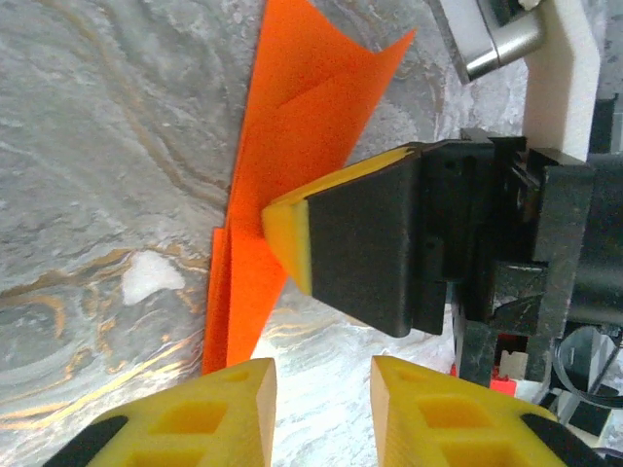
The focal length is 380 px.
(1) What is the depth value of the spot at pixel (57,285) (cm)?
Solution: 11.6 centimetres
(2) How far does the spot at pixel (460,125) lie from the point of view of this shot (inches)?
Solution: 10.4 inches
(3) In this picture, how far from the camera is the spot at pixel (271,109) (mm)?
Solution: 159 millimetres
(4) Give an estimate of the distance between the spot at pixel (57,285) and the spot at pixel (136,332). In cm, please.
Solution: 3.0 centimetres
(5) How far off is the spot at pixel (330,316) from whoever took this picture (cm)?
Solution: 19.8 centimetres
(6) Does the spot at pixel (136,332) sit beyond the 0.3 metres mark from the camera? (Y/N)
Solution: N
